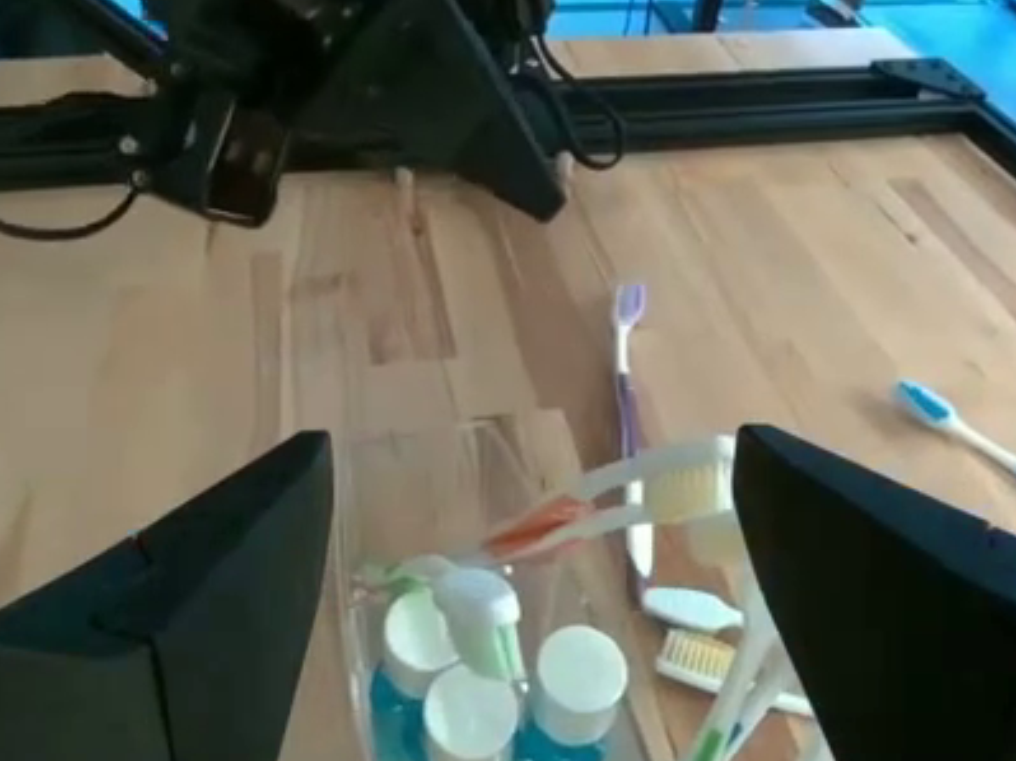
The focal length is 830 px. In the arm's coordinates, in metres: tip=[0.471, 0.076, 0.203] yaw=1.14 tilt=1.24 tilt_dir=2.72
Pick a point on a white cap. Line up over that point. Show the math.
White cap: pixel (581, 675)
Going straight down, the gripper lands: below the picture
Offset right in the picture ≈ 0.015 m
Offset up in the picture ≈ 0.028 m
Picture right, in the arm's axes = (cos(yaw), sin(yaw)) = (cos(1.14), sin(1.14)) = (0.418, 0.909)
Picture up, in the arm's axes = (-sin(yaw), cos(yaw)) = (-0.909, 0.418)
Move = offset right · picture right + offset up · picture up = 0.015 · (0.418, 0.909) + 0.028 · (-0.909, 0.418) = (-0.019, 0.025) m
Target = tip + move = (0.471, 0.076) + (-0.019, 0.025) = (0.452, 0.101) m
Distance to move = √((-0.019)² + 0.025²) = 0.031 m
Lined up already (within 0.02 m)? 0.031 ≥ 0.02, so no
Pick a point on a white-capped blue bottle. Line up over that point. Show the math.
White-capped blue bottle: pixel (416, 655)
Going straight down, the gripper lands: below the picture
Offset right in the picture ≈ -0.027 m
Offset up in the picture ≈ 0.032 m
Picture right, in the arm's axes = (cos(yaw), sin(yaw)) = (cos(1.14), sin(1.14)) = (0.418, 0.909)
Picture up, in the arm's axes = (-sin(yaw), cos(yaw)) = (-0.909, 0.418)
Move = offset right · picture right + offset up · picture up = -0.027 · (0.418, 0.909) + 0.032 · (-0.909, 0.418) = (-0.040, -0.011) m
Target = tip + move = (0.471, 0.076) + (-0.040, -0.011) = (0.431, 0.065) m
Distance to move = √((-0.040)² + (-0.011)²) = 0.041 m
Lined up already (within 0.02 m)? 0.041 ≥ 0.02, so no
